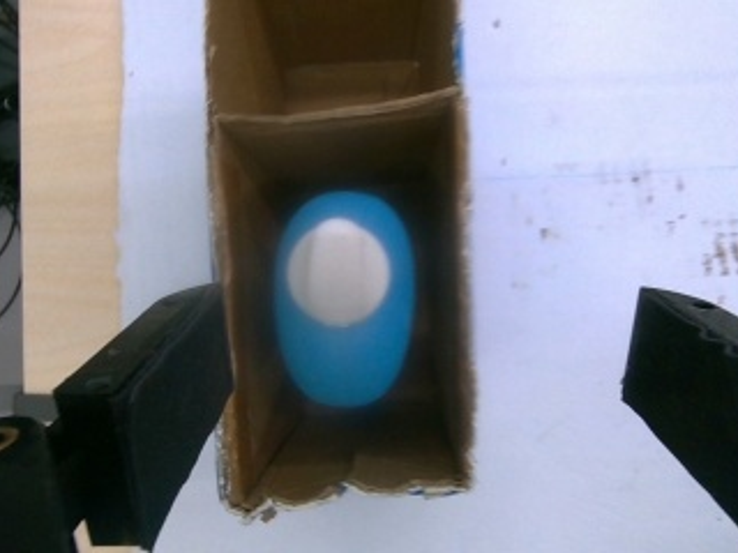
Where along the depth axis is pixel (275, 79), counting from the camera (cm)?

It's 32.4 cm away.

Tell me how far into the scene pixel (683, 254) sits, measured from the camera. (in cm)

Approximately 34.8 cm.

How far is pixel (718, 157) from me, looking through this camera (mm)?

Roughly 350 mm from the viewpoint.

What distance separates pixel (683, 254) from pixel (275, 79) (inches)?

Straight line: 12.0 in.

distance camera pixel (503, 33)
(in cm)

Depth: 36.0 cm.

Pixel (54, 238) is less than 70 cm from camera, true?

Yep

